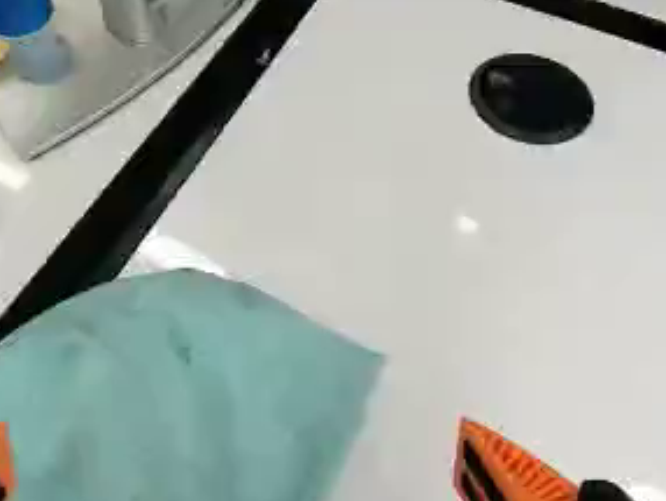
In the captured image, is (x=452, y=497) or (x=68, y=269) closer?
(x=452, y=497)

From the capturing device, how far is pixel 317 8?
0.473 m

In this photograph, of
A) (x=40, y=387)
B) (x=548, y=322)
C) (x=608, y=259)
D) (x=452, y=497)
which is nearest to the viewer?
(x=40, y=387)

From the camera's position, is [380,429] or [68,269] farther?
[68,269]

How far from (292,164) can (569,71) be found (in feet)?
0.737

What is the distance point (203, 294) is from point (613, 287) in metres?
0.250

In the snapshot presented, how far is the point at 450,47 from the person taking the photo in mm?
467

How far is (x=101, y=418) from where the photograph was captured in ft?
0.780

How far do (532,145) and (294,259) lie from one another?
0.627 feet

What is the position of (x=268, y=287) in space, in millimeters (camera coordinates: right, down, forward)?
(-40, 23, 337)

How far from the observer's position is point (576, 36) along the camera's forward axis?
489mm

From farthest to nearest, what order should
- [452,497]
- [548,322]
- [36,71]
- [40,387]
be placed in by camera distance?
1. [36,71]
2. [548,322]
3. [452,497]
4. [40,387]

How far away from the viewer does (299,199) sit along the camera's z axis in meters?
0.375

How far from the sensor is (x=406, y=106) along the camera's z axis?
0.430 meters

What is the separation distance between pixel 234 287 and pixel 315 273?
0.196 feet

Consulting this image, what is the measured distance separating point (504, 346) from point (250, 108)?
23.4 centimetres

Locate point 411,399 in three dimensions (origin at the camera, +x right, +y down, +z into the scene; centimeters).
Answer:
(4.2, 8.3, 31.5)

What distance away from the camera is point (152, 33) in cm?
47.8

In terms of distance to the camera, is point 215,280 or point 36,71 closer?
point 215,280

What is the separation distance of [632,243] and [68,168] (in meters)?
0.393

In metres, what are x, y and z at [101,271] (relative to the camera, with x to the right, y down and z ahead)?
(-0.173, 0.015, 0.393)

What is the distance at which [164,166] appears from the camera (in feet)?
1.473

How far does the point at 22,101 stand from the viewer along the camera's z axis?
1.395 feet
